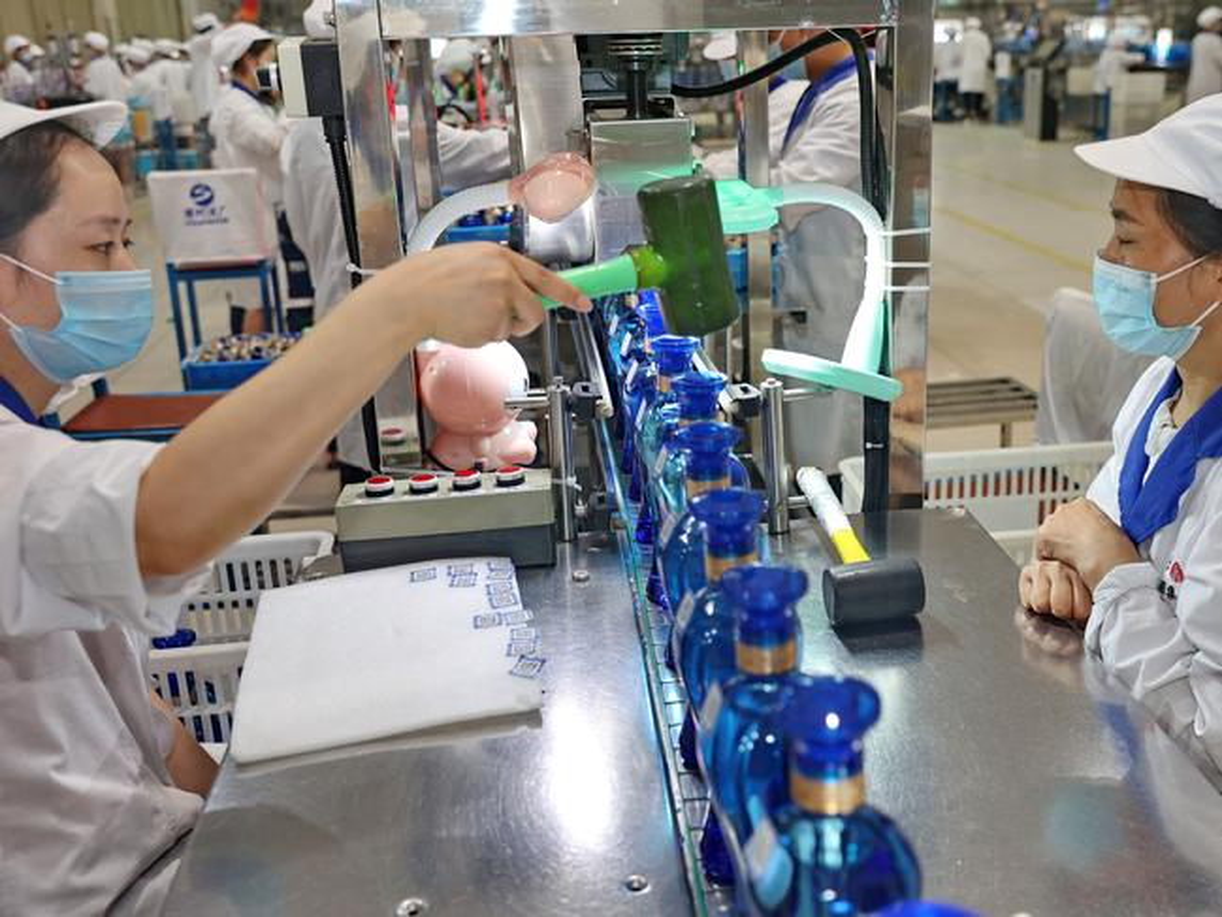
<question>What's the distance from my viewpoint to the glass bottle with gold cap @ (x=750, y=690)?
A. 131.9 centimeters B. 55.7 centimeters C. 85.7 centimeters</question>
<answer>A</answer>
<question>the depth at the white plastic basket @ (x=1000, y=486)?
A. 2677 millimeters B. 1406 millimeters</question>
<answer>A</answer>
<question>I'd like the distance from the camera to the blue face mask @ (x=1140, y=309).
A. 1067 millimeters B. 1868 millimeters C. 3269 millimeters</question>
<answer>B</answer>
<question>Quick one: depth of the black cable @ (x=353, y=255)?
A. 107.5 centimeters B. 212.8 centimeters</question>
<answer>B</answer>
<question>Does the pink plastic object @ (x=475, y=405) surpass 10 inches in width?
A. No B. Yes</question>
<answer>A</answer>
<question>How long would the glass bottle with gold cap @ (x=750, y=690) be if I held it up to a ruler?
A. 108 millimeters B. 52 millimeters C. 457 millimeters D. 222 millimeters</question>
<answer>D</answer>
